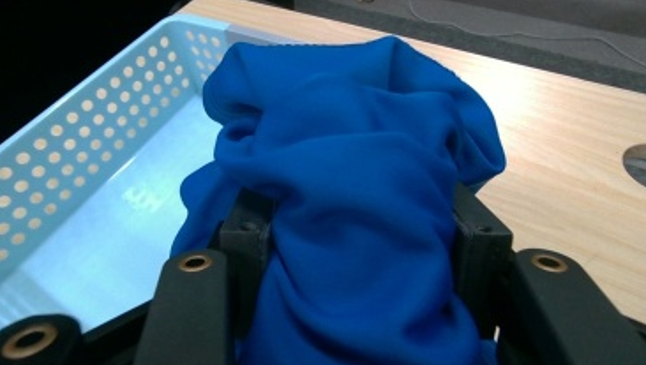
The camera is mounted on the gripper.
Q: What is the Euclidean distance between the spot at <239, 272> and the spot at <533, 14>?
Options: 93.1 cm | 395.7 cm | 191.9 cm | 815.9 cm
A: 191.9 cm
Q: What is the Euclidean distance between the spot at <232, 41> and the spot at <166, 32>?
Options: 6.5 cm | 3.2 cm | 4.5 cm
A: 6.5 cm
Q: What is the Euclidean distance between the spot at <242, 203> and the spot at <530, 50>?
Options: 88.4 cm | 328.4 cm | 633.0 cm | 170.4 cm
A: 170.4 cm
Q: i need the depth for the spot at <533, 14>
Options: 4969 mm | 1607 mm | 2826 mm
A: 1607 mm
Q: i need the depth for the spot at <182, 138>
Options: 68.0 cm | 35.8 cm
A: 35.8 cm
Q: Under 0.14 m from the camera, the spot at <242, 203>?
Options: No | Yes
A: Yes
